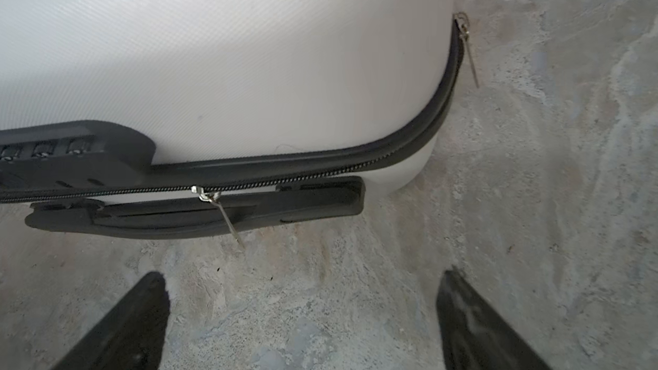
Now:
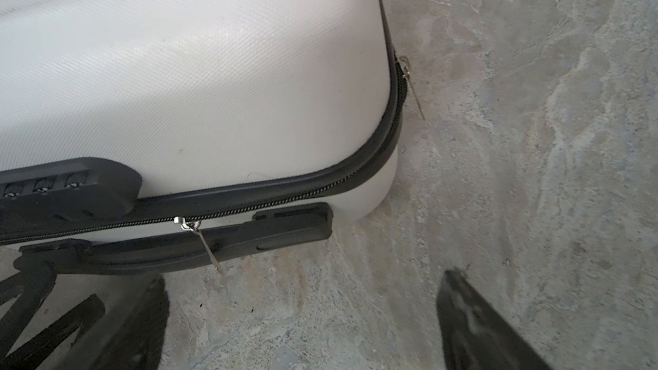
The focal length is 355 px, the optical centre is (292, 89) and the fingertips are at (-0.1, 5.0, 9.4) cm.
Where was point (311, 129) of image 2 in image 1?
[355, 97]
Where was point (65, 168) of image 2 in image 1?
[66, 132]
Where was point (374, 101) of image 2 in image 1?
[432, 66]
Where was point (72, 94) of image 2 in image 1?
[69, 46]
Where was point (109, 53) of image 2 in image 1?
out of view
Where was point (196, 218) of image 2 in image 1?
[215, 189]
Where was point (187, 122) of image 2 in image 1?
[210, 85]
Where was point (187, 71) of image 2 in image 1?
[212, 21]
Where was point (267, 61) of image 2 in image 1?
[316, 10]
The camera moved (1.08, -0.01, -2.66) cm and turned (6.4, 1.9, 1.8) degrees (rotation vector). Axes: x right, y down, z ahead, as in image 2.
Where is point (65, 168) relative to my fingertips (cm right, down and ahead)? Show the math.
Same point in image 1: (66, 132)
Lens distortion: small
Without the rotation = (66, 132) rotated by (-6.4, -1.9, -1.8) degrees = (46, 182)
Shift in x = 46 - 65 = -19 px
Pixels from centre = 46 - 292 = -246 px
Depth = (focal length * move right - pixels from centre * move ahead) / shift = (355 * 1.08 - (-246) * (-2.66)) / (-19) = (383.4 - 654.36) / (-19) = -270.96 / (-19) = 14.3 cm
Right of the camera: about -9.1 cm
Down from the camera: about 2.9 cm
Offset = (right, down, depth) - fingertips = (-9.1, 2.9, 14.3) - (-0.1, 5.0, 9.4) = (-9.0, -2.1, 4.9) cm
Between the fingers? no
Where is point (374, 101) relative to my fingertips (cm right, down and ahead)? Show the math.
Same point in image 1: (432, 66)
Lens distortion: small
Without the rotation = (432, 66) rotated by (-6.4, -1.9, -1.8) degrees = (418, 102)
Shift in x = 418 - 374 = 44 px
Pixels from centre = 418 - 292 = 126 px
Depth = (focal length * move right - pixels from centre * move ahead) / shift = (355 * 1.08 - 126 * (-2.66)) / 44 = (383.4 - (-335.16)) / 44 = 718.56 / 44 = 16.3 cm
Right of the camera = (x - centre x) * depth / focal length = (374 - 292) * 16.3 / 355 = 3.8 cm
Down from the camera = (y - centre y) * depth / focal length = (101 - 89) * 16.3 / 355 = 0.6 cm
Offset = (right, down, depth) - fingertips = (3.8, 0.6, 16.3) - (-0.1, 5.0, 9.4) = (3.9, -4.4, 6.9) cm
Between the fingers? no
